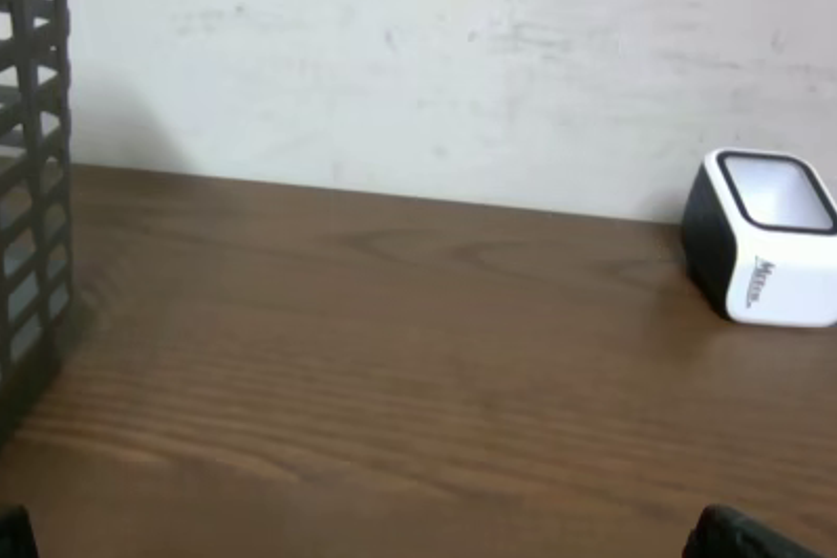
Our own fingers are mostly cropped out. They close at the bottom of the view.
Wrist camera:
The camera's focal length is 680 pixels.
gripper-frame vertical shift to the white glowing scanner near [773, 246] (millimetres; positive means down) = 88
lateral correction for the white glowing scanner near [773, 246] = right
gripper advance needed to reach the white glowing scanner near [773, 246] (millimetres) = 340
